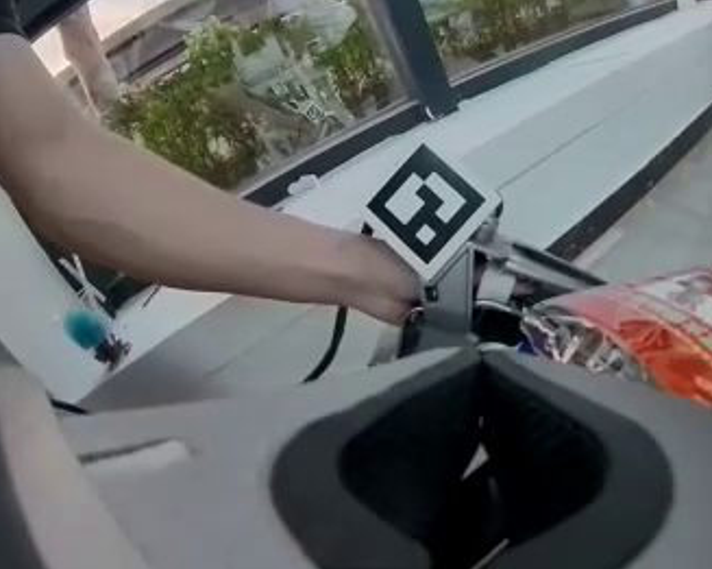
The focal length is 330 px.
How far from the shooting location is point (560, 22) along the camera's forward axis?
66.3cm

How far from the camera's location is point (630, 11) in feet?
2.031

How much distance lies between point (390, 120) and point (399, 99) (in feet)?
0.281

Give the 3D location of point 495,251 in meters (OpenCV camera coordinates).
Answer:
(0.081, -0.017, 0.185)

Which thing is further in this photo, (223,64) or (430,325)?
(223,64)

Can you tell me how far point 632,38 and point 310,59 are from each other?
951 millimetres

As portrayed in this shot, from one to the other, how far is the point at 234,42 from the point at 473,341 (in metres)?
0.777

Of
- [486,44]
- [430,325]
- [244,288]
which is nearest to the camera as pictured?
[430,325]

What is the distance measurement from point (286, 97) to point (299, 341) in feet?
1.713

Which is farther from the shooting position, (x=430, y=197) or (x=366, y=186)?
(x=366, y=186)

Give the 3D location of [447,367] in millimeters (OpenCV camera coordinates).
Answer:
(27, 26, 102)

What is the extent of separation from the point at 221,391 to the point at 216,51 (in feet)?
2.195

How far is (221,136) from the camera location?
2.381 ft

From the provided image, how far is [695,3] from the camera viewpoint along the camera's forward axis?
0.540 meters

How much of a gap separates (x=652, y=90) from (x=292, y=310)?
94.3cm

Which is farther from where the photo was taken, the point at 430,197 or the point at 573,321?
the point at 430,197

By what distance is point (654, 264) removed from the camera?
51.9 cm

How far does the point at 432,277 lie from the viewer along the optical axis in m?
0.185

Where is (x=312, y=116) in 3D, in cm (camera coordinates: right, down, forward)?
(-12.2, -37.9, 73.3)

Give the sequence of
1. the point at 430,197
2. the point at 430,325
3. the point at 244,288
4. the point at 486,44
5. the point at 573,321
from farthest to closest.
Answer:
the point at 486,44 > the point at 244,288 > the point at 430,325 > the point at 430,197 > the point at 573,321

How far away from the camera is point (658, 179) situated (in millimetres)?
621

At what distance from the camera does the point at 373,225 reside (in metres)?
0.193

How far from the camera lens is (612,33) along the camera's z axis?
2.092ft
